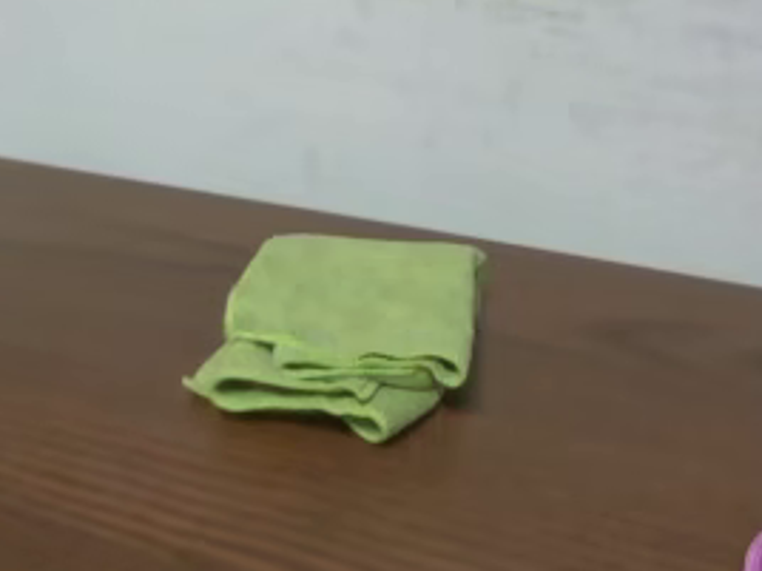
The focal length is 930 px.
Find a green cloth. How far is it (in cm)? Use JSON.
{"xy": [351, 311], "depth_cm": 45.0}
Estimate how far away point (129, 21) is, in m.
0.661
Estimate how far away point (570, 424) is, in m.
0.446
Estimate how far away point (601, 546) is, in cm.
37.3
